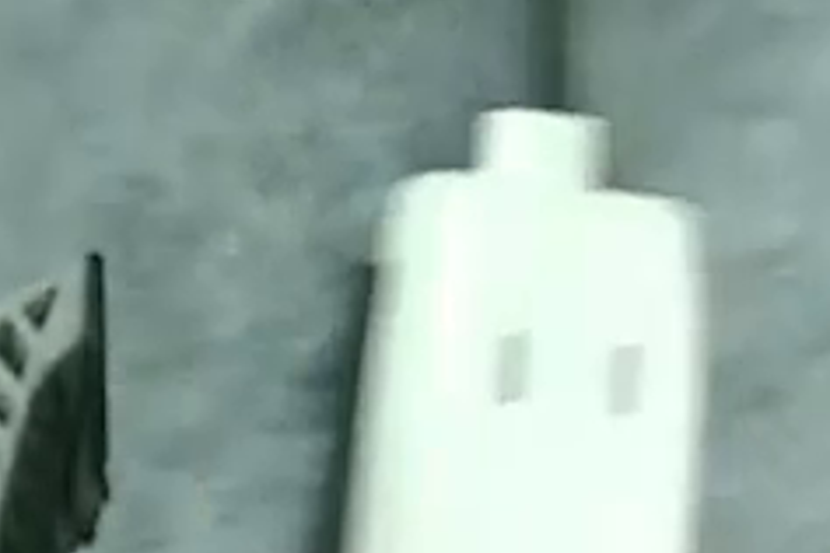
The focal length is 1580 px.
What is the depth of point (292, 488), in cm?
16.5
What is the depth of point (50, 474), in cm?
10.2
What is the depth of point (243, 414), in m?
0.164
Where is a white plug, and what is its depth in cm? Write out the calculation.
Pixel: (523, 488)
Edge pixels: (362, 389), (697, 417)
Span in pixels = √((697 − 362)² + (417 − 389)²) = 336 px
Physical span ≈ 3.3 cm
Depth = focal length × physical span ÷ span in pixels = 1580 × 3.3 ÷ 336 = 15.5 cm
